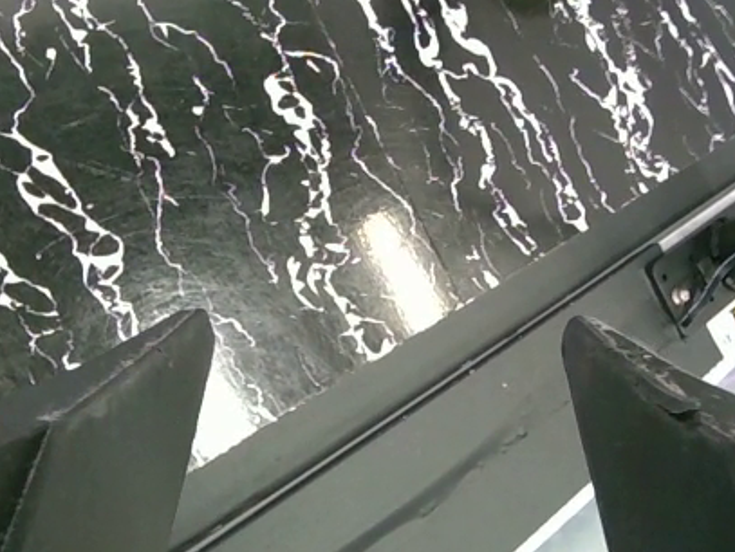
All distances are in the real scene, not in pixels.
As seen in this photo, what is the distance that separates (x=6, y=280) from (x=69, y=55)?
0.141m

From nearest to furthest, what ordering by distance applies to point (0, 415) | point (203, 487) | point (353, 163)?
1. point (0, 415)
2. point (203, 487)
3. point (353, 163)

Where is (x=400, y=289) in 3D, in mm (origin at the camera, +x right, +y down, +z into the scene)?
(23, 9, 490)

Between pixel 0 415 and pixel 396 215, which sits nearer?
pixel 0 415

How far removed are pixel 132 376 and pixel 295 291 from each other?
1.157ft

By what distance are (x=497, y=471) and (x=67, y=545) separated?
0.440 meters

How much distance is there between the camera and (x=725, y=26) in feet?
2.307

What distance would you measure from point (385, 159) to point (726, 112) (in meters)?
0.396

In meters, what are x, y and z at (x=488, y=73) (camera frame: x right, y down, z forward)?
(0.098, -0.164, 0.557)

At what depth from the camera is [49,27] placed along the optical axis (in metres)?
0.420

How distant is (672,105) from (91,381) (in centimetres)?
65.8

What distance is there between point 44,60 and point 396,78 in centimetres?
23.8

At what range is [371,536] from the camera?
1.476 ft

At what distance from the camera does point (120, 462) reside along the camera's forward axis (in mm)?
103

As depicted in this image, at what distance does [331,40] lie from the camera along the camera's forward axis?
0.500m

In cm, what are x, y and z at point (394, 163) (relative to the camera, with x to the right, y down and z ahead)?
(2.0, -8.2, 50.6)

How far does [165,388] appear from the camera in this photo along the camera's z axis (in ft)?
0.397

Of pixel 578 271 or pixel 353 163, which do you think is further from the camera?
pixel 578 271

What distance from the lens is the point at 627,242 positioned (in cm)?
59.1

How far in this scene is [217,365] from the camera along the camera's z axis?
430mm

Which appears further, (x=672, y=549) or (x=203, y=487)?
(x=203, y=487)

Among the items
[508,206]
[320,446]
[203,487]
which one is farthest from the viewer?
[508,206]

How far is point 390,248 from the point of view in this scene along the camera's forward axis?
1.617 feet
